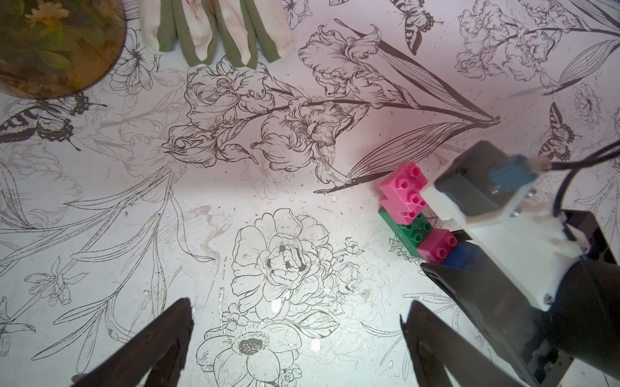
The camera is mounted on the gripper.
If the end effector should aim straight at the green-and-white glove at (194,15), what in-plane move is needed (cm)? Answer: left 10.6; up 13.6
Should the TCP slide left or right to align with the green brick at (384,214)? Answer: right
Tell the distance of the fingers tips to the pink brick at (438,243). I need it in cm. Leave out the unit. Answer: 17.7
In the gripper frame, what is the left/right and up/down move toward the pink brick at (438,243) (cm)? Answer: right 13.4; down 5.1
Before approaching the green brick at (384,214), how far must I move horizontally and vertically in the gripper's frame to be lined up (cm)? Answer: right 9.3; down 4.3
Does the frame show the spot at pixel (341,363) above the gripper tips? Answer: no
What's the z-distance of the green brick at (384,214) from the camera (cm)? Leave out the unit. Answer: 24.0
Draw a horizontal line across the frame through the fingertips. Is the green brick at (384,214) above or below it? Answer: above
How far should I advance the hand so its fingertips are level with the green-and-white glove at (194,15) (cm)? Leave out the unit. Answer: 20.8
